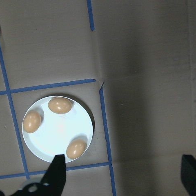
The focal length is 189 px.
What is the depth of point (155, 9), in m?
0.453
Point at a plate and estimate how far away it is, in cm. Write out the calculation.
Pixel: (56, 132)
Endpoints: (22, 129), (93, 129)
Size in pixels = 93 - 22 = 71 px
True size ~ 18.2 cm
Depth = focal length * true size / size in pixels = 189 * 18.2 / 71 = 48.4 cm
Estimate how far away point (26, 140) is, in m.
0.500
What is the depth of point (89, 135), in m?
0.504
